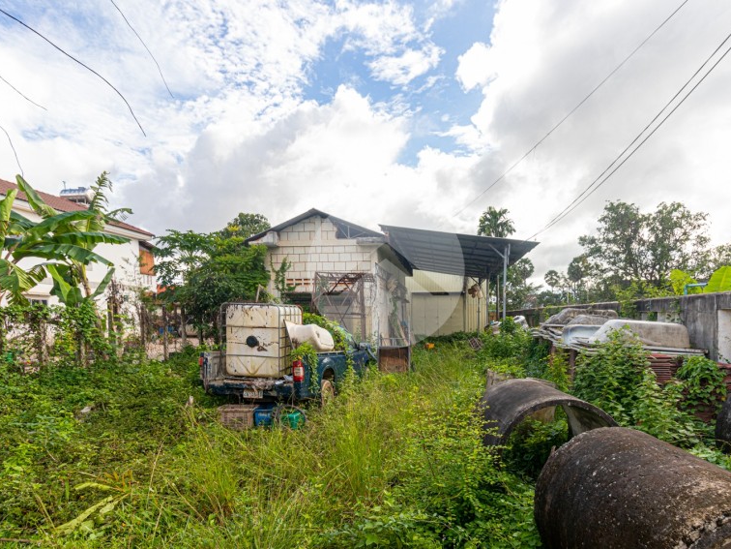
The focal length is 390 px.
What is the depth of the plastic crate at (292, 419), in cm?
562.5
